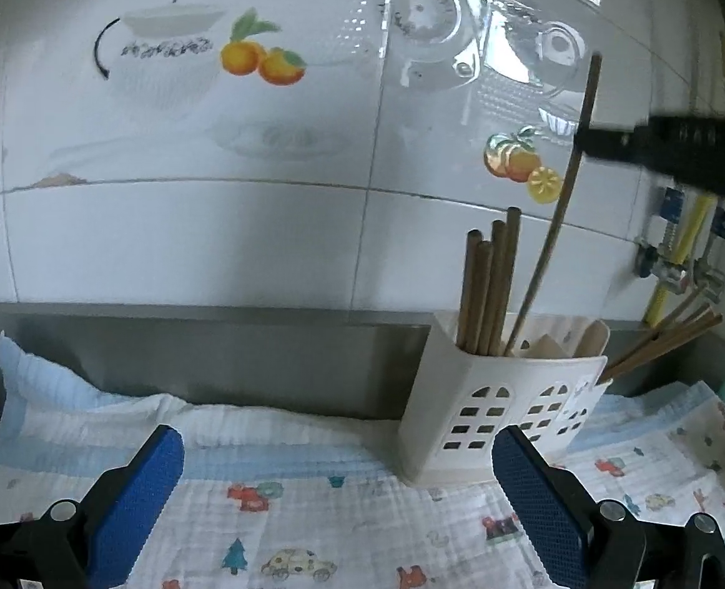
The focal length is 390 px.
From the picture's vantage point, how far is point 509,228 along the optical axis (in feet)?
0.580

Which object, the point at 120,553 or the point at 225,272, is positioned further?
the point at 225,272

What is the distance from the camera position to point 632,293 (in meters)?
0.430

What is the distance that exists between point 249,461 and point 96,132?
0.299m

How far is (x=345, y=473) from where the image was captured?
0.303 metres

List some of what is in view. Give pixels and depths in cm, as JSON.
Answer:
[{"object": "pale spatula", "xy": [594, 338], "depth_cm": 33.1}, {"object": "white slotted utensil holder", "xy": [506, 410], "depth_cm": 26.9}]

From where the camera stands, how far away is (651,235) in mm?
398

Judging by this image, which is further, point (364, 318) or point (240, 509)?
point (364, 318)

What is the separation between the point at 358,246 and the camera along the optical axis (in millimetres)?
322

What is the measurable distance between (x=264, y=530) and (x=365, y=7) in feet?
1.326

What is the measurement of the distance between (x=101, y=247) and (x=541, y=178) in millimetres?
402

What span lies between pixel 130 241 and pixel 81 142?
96 millimetres

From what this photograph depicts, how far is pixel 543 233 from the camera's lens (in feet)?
1.179

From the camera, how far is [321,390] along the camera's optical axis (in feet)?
1.121

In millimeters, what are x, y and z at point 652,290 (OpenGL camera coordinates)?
(420, 14, -440)

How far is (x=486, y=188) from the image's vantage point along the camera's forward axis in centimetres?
32.6

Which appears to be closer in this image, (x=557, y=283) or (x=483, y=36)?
(x=483, y=36)

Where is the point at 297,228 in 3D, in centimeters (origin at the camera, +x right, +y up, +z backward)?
(-5.2, 5.4, -30.4)
